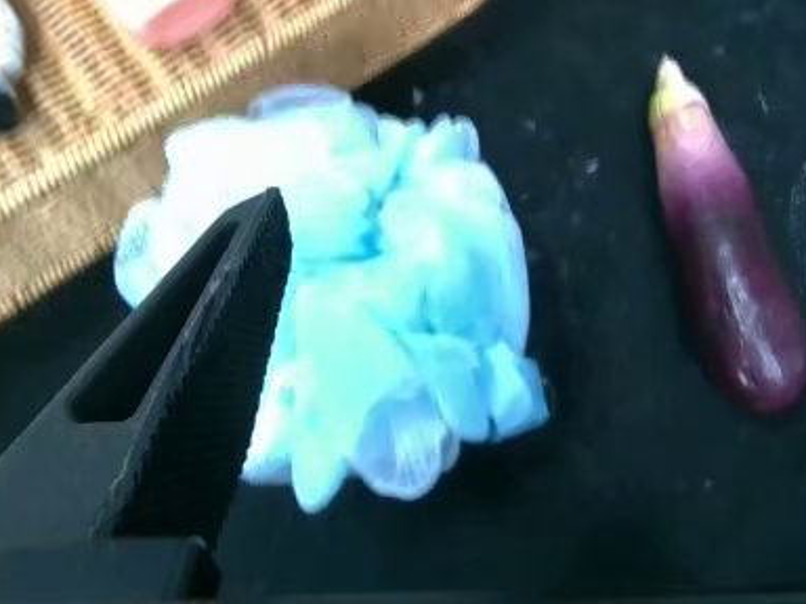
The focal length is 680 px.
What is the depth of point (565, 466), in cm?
27.6
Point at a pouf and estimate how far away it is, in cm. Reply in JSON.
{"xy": [351, 303], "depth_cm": 19.0}
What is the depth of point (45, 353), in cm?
27.7
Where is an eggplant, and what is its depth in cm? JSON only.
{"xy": [729, 259], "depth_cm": 27.9}
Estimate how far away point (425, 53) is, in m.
0.341
